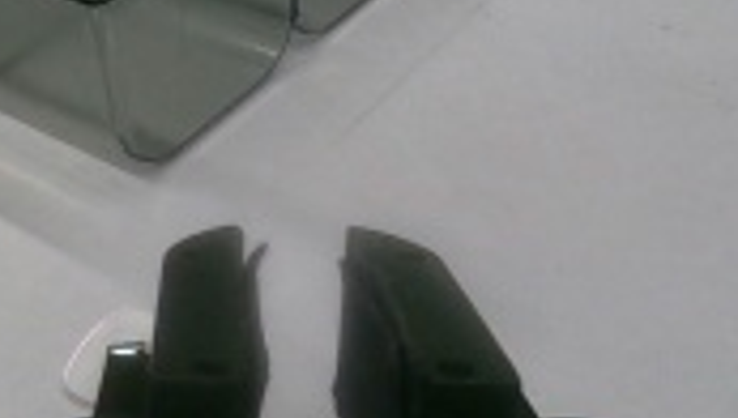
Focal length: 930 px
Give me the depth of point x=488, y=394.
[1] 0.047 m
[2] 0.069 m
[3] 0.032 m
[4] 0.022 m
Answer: 2
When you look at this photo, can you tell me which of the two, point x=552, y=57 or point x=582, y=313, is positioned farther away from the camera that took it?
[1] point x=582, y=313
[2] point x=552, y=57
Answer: 2
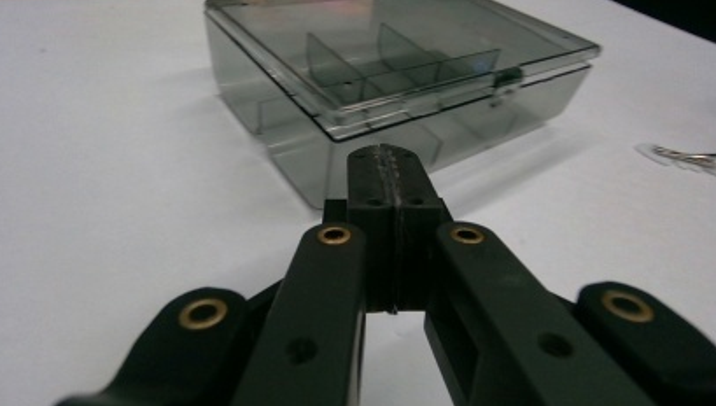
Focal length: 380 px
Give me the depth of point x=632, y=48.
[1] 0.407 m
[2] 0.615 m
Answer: 1
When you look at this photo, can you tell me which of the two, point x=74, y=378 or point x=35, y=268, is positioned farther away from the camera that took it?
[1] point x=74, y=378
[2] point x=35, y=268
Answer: 2
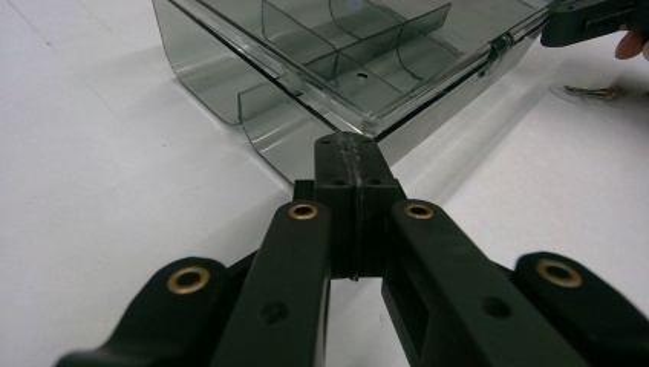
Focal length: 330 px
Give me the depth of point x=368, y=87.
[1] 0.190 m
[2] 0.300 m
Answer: 1
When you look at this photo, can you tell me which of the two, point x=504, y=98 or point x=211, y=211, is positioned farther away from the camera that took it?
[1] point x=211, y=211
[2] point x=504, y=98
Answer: 2
